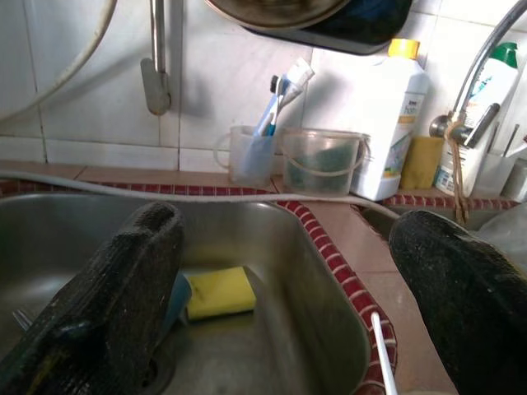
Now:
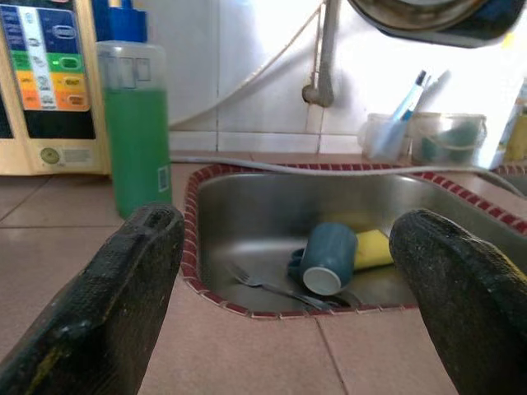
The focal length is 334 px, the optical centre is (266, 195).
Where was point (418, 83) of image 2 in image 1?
[273, 91]
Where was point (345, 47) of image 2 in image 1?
[201, 43]
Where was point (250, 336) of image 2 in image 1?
out of view
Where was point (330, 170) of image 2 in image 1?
[170, 194]
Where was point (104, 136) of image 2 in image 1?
out of view
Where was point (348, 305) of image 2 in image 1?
[157, 370]
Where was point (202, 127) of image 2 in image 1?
[20, 133]
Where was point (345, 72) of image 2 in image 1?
[203, 74]
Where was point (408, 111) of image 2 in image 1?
[269, 125]
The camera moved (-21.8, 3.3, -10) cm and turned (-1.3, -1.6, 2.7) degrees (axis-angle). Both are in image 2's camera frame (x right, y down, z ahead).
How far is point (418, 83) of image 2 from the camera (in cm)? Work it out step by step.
In image 1: (273, 91)
Lens distortion: small
Without the rotation = (273, 91) rotated by (1.3, 1.6, -2.7) degrees = (277, 82)
Shift in x = 277 − 418 = -141 px
Pixels from centre = 277 − 266 = 11 px
Depth = (focal length × move right − pixels from centre × move ahead) ÷ shift = (334 × (-21.8) − 11 × (-10)) ÷ (-141) = (-7281.2 − (-110)) ÷ (-141) = -7171.2 ÷ (-141) = 50.9 cm
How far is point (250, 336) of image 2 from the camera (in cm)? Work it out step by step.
In image 1: out of view, so can't triangulate
Depth ≈ 21.1 cm
